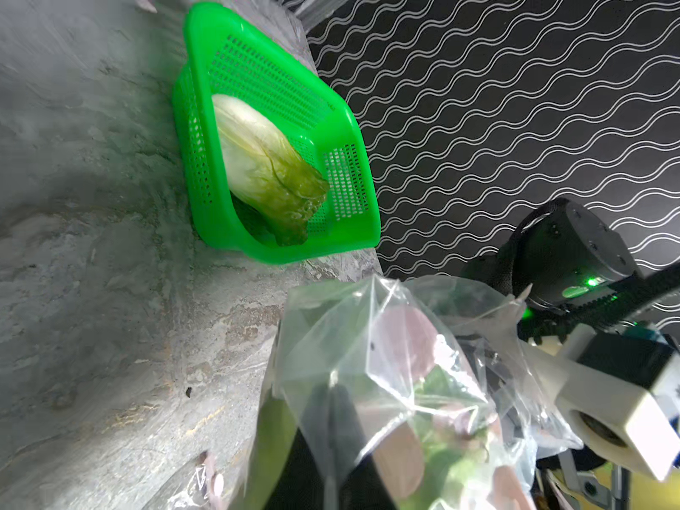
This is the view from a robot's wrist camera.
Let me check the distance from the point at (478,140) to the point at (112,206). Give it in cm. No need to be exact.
67
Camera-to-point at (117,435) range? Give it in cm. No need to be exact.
23
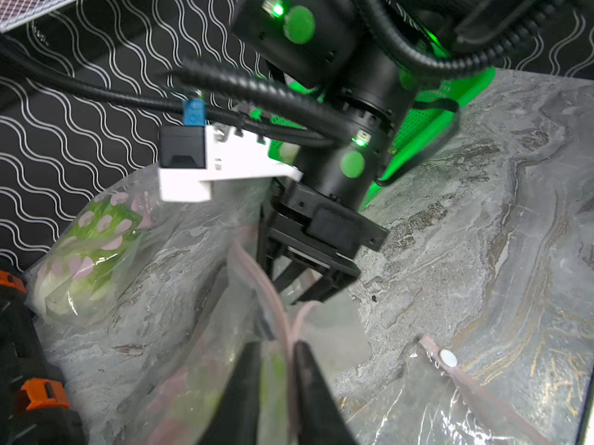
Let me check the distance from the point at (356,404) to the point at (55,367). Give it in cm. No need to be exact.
38
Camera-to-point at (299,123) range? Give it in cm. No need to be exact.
13
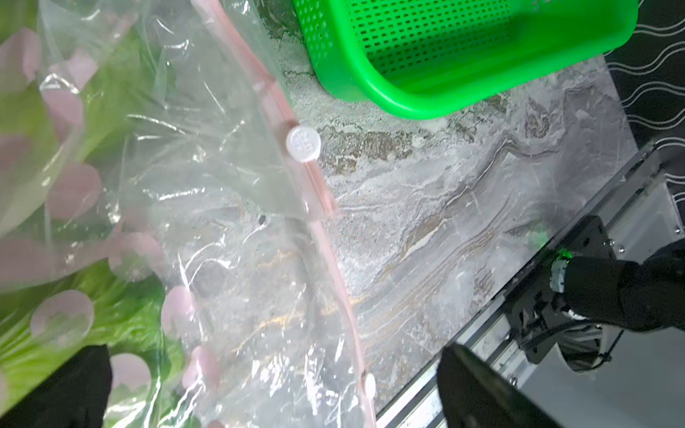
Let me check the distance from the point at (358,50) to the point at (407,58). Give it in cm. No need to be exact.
16
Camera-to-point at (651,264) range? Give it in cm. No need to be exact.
39
